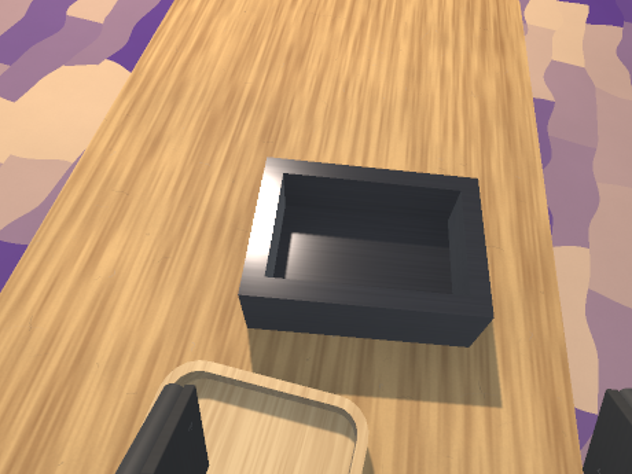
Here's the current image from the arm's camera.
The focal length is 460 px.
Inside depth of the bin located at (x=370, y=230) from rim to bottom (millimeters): 19
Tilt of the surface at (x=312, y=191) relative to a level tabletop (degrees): 90
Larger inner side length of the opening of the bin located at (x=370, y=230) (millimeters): 66
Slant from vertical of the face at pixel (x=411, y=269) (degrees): 90
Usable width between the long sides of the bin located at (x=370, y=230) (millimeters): 44
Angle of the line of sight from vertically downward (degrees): 34
